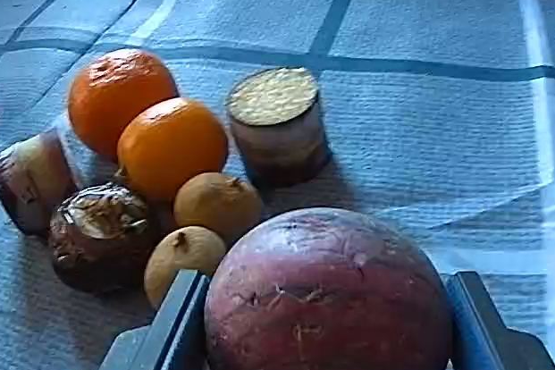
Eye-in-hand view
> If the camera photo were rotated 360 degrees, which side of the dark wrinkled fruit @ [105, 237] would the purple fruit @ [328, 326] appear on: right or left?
right
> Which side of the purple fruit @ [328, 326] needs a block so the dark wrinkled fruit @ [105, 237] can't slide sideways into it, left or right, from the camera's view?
left
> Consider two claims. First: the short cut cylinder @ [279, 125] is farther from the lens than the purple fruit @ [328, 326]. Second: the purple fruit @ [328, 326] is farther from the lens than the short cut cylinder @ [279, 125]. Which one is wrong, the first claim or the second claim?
the second claim
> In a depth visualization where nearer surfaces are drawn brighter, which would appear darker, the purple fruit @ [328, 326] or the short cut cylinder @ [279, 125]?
the short cut cylinder
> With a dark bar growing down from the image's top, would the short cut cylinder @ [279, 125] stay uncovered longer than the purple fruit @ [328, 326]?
no
